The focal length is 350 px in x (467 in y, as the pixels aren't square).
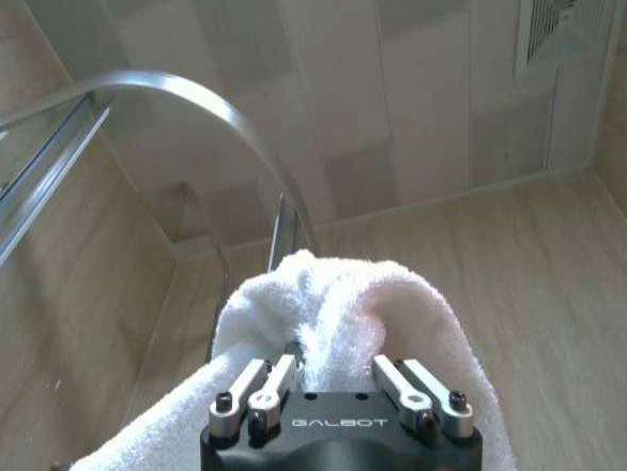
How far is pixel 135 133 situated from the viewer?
5.318 ft

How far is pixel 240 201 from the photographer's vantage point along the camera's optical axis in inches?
70.23

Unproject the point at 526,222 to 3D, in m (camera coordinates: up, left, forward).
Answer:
(0.043, -0.915, 1.489)

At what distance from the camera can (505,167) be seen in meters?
1.586

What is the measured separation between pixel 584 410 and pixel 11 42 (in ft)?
7.152

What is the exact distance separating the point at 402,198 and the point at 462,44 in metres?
0.581

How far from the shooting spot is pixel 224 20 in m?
1.362

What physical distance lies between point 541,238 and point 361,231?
2.538 ft

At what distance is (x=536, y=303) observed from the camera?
128.3 centimetres

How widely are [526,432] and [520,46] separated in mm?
1030

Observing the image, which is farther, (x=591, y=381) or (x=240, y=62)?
(x=240, y=62)

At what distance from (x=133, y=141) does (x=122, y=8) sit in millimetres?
452

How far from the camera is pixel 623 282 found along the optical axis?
1230mm

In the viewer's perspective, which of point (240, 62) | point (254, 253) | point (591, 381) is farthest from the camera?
point (254, 253)

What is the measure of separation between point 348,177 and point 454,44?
610 millimetres

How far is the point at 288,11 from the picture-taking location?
1.324m

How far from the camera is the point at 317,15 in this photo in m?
1.324

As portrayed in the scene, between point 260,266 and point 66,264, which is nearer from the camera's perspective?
point 66,264

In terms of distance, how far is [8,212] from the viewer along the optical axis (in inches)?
30.47

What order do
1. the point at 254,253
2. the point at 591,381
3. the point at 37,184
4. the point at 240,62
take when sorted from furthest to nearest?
the point at 254,253 > the point at 240,62 > the point at 591,381 > the point at 37,184

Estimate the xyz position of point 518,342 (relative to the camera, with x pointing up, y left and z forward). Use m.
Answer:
(-0.283, -0.727, 1.229)

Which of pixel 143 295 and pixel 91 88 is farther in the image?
pixel 143 295

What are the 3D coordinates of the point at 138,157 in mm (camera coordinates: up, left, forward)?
(285, 855, 1691)
